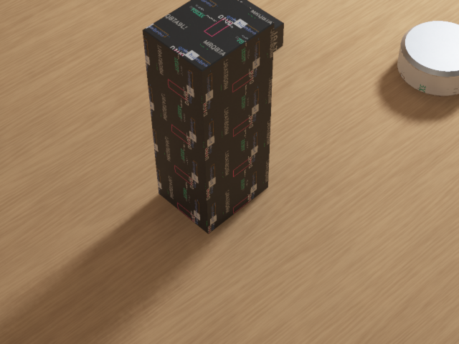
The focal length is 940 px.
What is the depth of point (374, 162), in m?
0.91
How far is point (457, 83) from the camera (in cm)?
94.7
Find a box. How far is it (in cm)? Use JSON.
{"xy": [210, 107], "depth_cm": 73.4}
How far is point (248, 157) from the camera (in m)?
0.82
